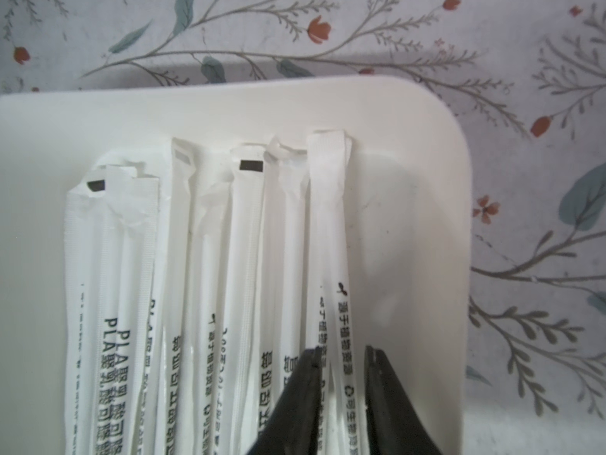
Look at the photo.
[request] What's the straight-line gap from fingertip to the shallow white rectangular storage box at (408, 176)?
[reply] 7.5 cm
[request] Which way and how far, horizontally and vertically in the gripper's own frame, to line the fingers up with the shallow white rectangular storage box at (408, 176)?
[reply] right by 2.8 cm / up by 5.3 cm
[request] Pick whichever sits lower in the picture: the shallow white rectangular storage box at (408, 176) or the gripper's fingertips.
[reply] the gripper's fingertips
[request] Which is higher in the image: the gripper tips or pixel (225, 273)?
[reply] pixel (225, 273)
